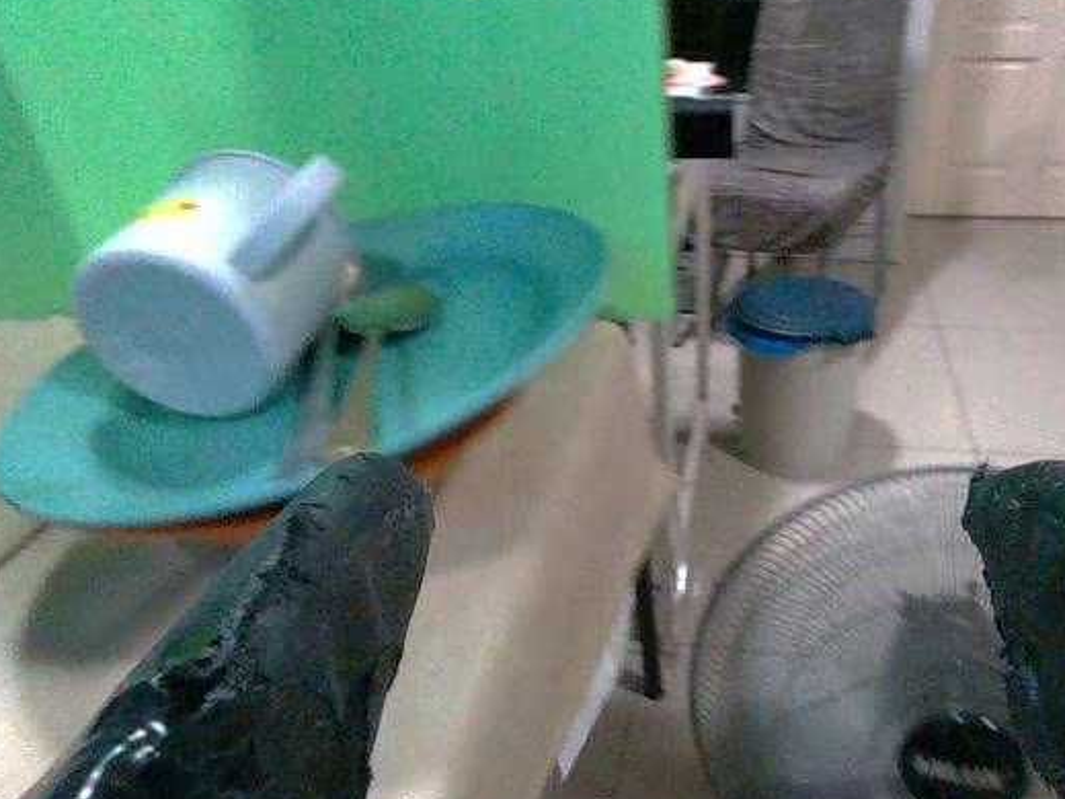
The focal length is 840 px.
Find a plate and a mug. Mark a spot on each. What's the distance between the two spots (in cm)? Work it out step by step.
Plate: pixel (91, 454), depth ≈ 28.5 cm
Mug: pixel (204, 296), depth ≈ 27.4 cm
Offset across the image ≈ 6.8 cm
Depth offset = 28.5 - 27.4 = 1.1 cm
Straight-line distance = √(offset across the image² + depth offset²) = √(6.8² + 1.1²) = 6.9 cm
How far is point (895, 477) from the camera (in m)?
0.653
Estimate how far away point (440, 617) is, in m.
0.279
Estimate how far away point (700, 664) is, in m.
0.666
